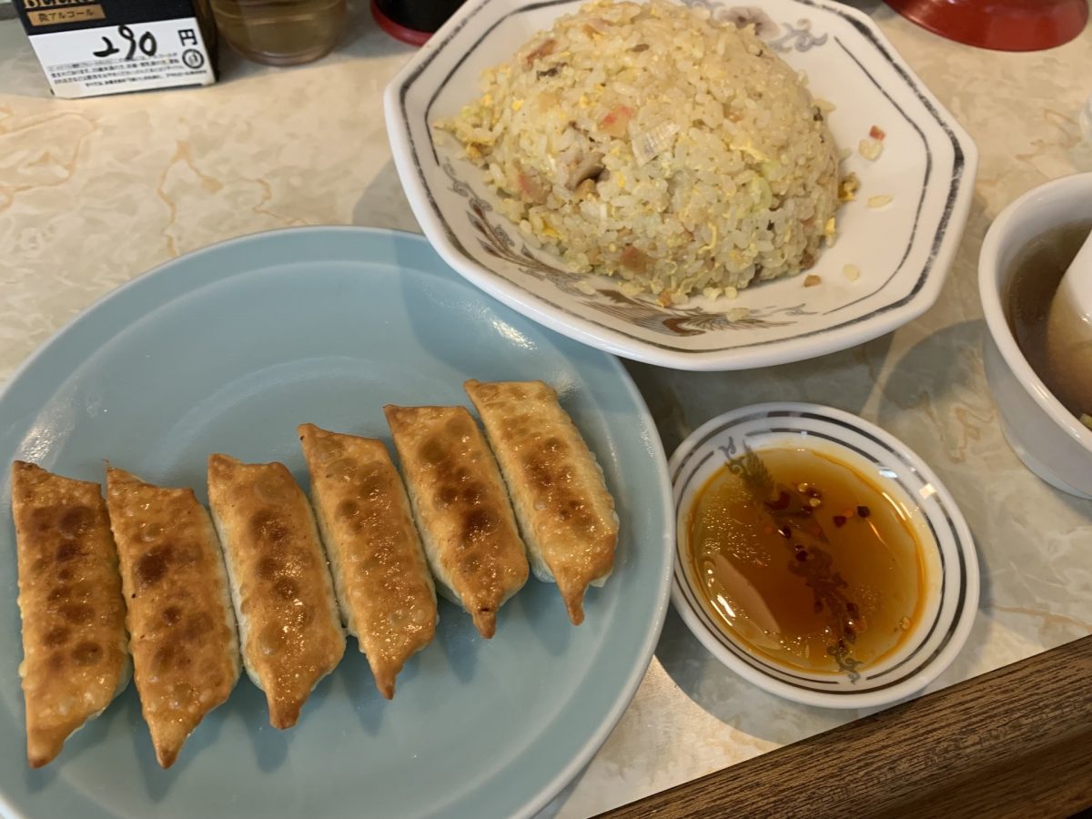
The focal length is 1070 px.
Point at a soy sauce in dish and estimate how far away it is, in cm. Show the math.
Position in the image: (807, 561)
Opposite edges: (702, 486), (907, 632)
Apparent span = sqrt((907 - 702)**2 + (632 - 486)**2) = 252 px
Physical span ~ 7.8 cm
Depth = focal length * physical span / apparent span = 1070 * 7.8 / 252 = 33.1 cm
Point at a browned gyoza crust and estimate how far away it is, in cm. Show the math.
Position in the image: (65, 607)
Opposite edges: (59, 476), (59, 752)
Apparent span = 752 - 476 = 276 px
Physical span ~ 7.5 cm
Depth = focal length * physical span / apparent span = 1070 * 7.5 / 276 = 29.1 cm
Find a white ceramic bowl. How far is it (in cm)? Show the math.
Position in the image: (900, 486)
Opposite edges: (721, 416), (939, 672)
Apparent span = sqrt((939 - 721)**2 + (672 - 416)**2) = 336 px
Physical span ~ 10.3 cm
Depth = focal length * physical span / apparent span = 1070 * 10.3 / 336 = 32.8 cm
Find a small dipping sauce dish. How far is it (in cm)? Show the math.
Position in the image: (819, 556)
Opposite edges: (690, 436), (941, 670)
Apparent span = sqrt((941 - 690)**2 + (670 - 436)**2) = 343 px
Physical span ~ 10.6 cm
Depth = focal length * physical span / apparent span = 1070 * 10.6 / 343 = 33.1 cm
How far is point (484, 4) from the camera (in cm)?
38.2
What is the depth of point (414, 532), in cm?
31.4
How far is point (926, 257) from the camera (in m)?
0.328
